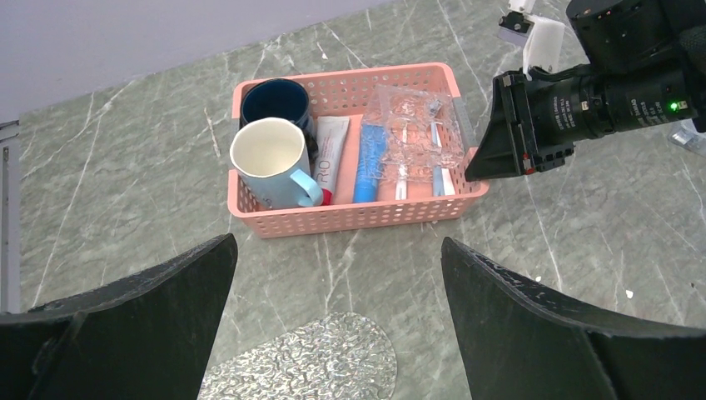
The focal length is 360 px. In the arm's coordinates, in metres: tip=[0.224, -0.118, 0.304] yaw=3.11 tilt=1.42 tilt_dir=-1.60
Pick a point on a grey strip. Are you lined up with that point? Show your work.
Grey strip: at (330, 360)
Where the gripper would land if it went straight down: (346, 350)
Offset right in the image: about -0.018 m
Offset up in the image: about -0.011 m
Image right, in the arm's axes = (cos(yaw), sin(yaw)) = (cos(3.11), sin(3.11)) = (-1.000, 0.032)
Image up, in the arm's axes = (-sin(yaw), cos(yaw)) = (-0.032, -1.000)
Move = offset right * image right + offset up * image up = -0.018 * (-1.000, 0.032) + (-0.011) * (-0.032, -1.000) = (0.018, 0.010) m
Target = tip + move = (0.224, -0.118) + (0.018, 0.010) = (0.242, -0.108) m
Length of the move = sqrt(0.018^2 + 0.010^2) = 0.021 m
Lined up (within 0.02 m)? 0.021 >= 0.02, so no
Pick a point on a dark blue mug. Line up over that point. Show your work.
Dark blue mug: at (278, 97)
Where the gripper would land if it went straight down: (346, 350)
Offset right in the image: about -0.098 m
Offset up in the image: about 0.311 m
Image right, in the arm's axes = (cos(yaw), sin(yaw)) = (cos(3.11), sin(3.11)) = (-1.000, 0.032)
Image up, in the arm's axes = (-sin(yaw), cos(yaw)) = (-0.032, -1.000)
Move = offset right * image right + offset up * image up = -0.098 * (-1.000, 0.032) + 0.311 * (-0.032, -1.000) = (0.088, -0.314) m
Target = tip + move = (0.224, -0.118) + (0.088, -0.314) = (0.312, -0.432) m
Length of the move = sqrt(0.088^2 + (-0.314)^2) = 0.326 m
Already lined up (within 0.02 m)? 0.326 >= 0.02, so no
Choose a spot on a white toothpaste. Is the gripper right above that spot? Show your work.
White toothpaste: at (331, 129)
Where the gripper would land if it went straight down: (346, 350)
Offset right in the image: about -0.027 m
Offset up in the image: about 0.303 m
Image right, in the arm's axes = (cos(yaw), sin(yaw)) = (cos(3.11), sin(3.11)) = (-1.000, 0.032)
Image up, in the arm's axes = (-sin(yaw), cos(yaw)) = (-0.032, -1.000)
Move = offset right * image right + offset up * image up = -0.027 * (-1.000, 0.032) + 0.303 * (-0.032, -1.000) = (0.017, -0.304) m
Target = tip + move = (0.224, -0.118) + (0.017, -0.304) = (0.241, -0.422) m
Length of the move = sqrt(0.017^2 + (-0.304)^2) = 0.304 m
Lined up (within 0.02 m)? 0.304 >= 0.02, so no
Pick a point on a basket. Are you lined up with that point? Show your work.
Basket: at (339, 91)
Where the gripper would land if it went straight down: (346, 350)
Offset right in the image: about -0.015 m
Offset up in the image: about 0.336 m
Image right, in the arm's axes = (cos(yaw), sin(yaw)) = (cos(3.11), sin(3.11)) = (-1.000, 0.032)
Image up, in the arm's axes = (-sin(yaw), cos(yaw)) = (-0.032, -1.000)
Move = offset right * image right + offset up * image up = -0.015 * (-1.000, 0.032) + 0.336 * (-0.032, -1.000) = (0.004, -0.336) m
Target = tip + move = (0.224, -0.118) + (0.004, -0.336) = (0.228, -0.454) m
Length of the move = sqrt(0.004^2 + (-0.336)^2) = 0.336 m
Lined up (within 0.02 m)? 0.336 >= 0.02, so no
